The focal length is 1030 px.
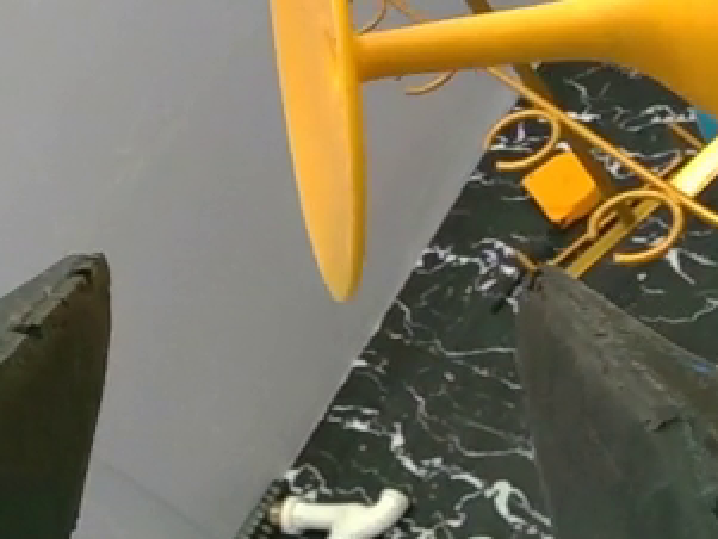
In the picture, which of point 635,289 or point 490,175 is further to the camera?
point 490,175

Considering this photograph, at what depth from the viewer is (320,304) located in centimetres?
83.2

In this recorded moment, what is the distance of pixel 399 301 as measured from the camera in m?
0.88

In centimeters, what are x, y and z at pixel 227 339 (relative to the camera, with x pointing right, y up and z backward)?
(-9.8, -5.1, -77.4)

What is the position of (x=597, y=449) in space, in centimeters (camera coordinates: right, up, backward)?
(2.5, -1.9, -11.2)

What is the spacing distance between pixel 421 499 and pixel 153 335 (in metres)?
0.23

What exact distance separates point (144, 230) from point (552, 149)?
13.97 inches

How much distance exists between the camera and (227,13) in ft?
2.32

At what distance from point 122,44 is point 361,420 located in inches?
13.92

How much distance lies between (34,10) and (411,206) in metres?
0.38

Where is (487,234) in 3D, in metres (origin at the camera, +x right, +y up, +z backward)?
(0.108, 0.030, -0.870)

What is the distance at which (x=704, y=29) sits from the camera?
159mm

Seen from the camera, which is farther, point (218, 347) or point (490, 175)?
point (490, 175)

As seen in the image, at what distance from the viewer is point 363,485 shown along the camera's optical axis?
2.619 ft

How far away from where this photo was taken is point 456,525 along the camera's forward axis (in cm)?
74.1

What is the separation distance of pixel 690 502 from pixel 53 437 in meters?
0.07

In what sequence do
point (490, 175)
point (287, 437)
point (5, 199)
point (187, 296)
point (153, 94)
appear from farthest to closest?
point (490, 175), point (287, 437), point (187, 296), point (153, 94), point (5, 199)

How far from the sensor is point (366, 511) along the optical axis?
76.1 centimetres

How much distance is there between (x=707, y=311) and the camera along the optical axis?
2.391 ft

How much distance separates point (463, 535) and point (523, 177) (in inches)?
12.08

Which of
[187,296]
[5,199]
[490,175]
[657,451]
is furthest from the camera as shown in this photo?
[490,175]

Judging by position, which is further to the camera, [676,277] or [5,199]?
[676,277]

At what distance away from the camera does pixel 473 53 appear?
173mm
